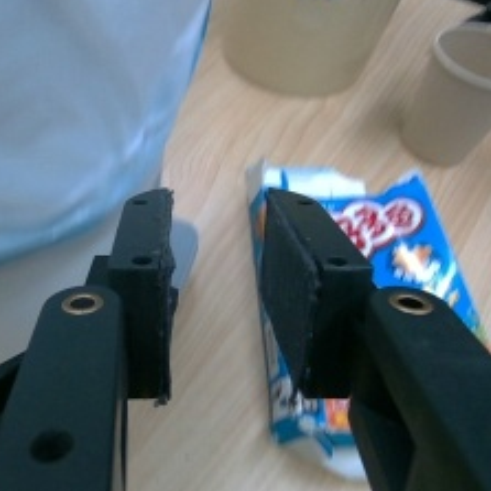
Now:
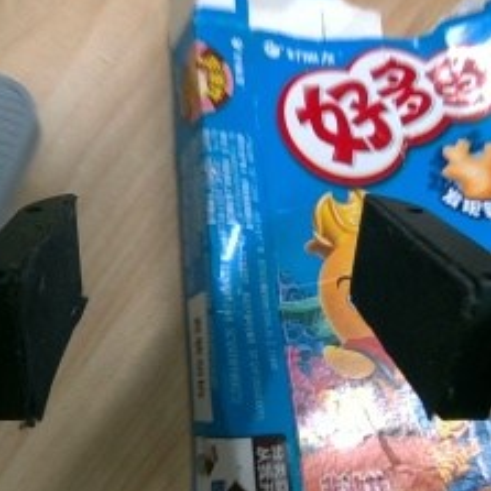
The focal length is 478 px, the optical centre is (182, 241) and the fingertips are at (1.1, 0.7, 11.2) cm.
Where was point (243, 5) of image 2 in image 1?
[285, 183]
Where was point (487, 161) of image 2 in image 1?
[416, 254]
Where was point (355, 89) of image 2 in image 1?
[346, 221]
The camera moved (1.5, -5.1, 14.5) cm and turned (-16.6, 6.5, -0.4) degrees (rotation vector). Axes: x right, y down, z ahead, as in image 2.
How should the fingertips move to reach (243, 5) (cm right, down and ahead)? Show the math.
Same point in image 1: (285, 183)
Lens distortion: small, but the point shifts too little to triangulate reliably
Depth ≈ 15.6 cm
Right of the camera = (x − centre x) × depth / focal length = (243 − 182) × 15.6 / 478 = 2.0 cm
Down from the camera = (y − centre y) × depth / focal length = (5 − 241) × 15.6 / 478 = -7.7 cm
Offset = (right, down, depth) − fingertips = (2.0, -7.7, 15.6) − (1.1, 0.7, 11.2) = (0.9, -8.4, 4.4) cm
Between the fingers? no
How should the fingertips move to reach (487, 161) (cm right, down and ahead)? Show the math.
Same point in image 1: (416, 254)
Lens distortion: small
Corrected for the turn = (416, 254) rotated by (16.6, -6.5, 0.4) degrees = (359, 117)
Parallax in x = 359 − 487 = -128 px
Pixels from centre = 359 − 182 = 177 px
Depth = (focal length × move right − pixels from centre × move ahead) / parallax = (478 × 1.5 − 177 × 14.5) / (-128) = (717 − 2566.5) / (-128) = -1849.5 / (-128) = 14.4 cm
Right of the camera = (x − centre x) × depth / focal length = (487 − 182) × 14.4 / 478 = 9.2 cm
Down from the camera = (y − centre y) × depth / focal length = (161 − 241) × 14.4 / 478 = -2.4 cm
Offset = (right, down, depth) − fingertips = (9.2, -2.4, 14.4) − (1.1, 0.7, 11.2) = (8.1, -3.1, 3.2) cm
Between the fingers? no
